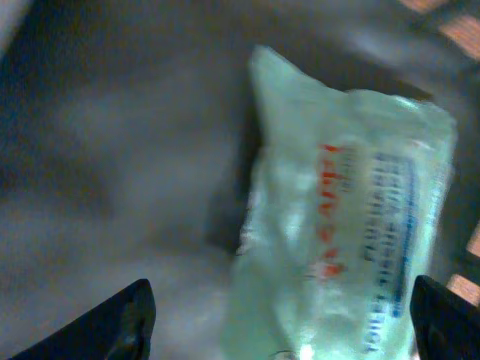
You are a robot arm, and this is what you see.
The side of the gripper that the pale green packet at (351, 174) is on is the right.
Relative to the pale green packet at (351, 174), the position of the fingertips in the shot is lower.
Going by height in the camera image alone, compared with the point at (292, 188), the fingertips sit lower.
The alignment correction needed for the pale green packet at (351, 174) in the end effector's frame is 20 millimetres to the right and 32 millimetres up.
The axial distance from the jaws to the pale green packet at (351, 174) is 16 millimetres.
